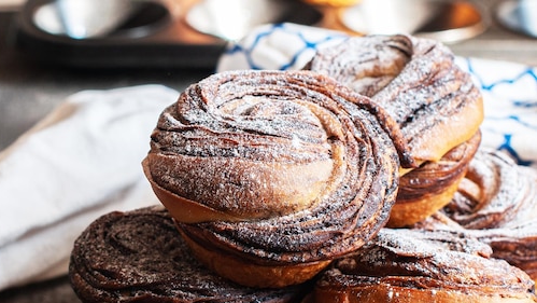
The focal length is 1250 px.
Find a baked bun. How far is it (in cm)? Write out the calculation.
Location: (274, 173)
Endpoints: (143, 166), (397, 175)
Size in the image = √((397 − 143)² + (175 − 166)²) = 254 px
Physical size ≈ 9.2 cm
Distance = focal length × physical size ÷ size in the image = 1250 × 9.2 ÷ 254 = 45.3 cm
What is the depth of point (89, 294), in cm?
48.6
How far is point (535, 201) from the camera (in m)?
0.538
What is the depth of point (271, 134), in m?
0.452
